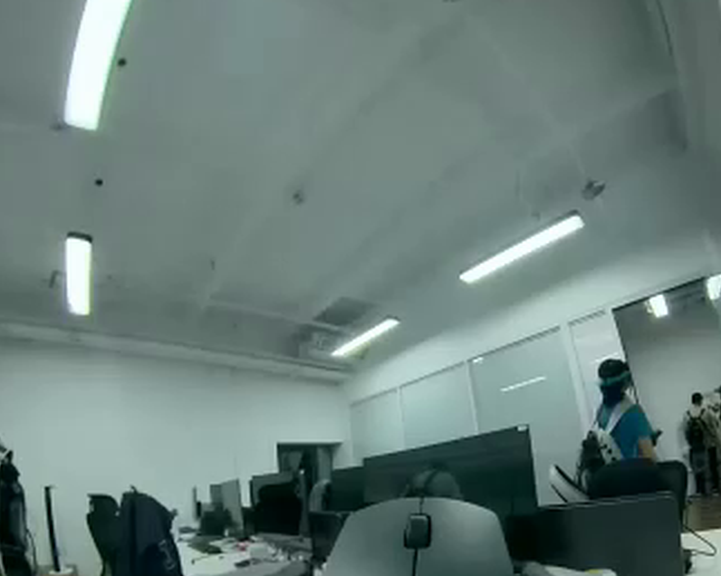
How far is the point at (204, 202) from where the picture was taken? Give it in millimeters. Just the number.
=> 3676
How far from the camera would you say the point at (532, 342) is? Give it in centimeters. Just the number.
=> 375.5
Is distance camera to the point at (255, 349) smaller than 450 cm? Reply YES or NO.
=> NO.
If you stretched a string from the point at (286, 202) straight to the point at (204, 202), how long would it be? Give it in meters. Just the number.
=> 0.870
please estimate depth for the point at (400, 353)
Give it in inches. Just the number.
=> 215.7
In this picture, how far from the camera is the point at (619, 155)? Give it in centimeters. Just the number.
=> 333.3
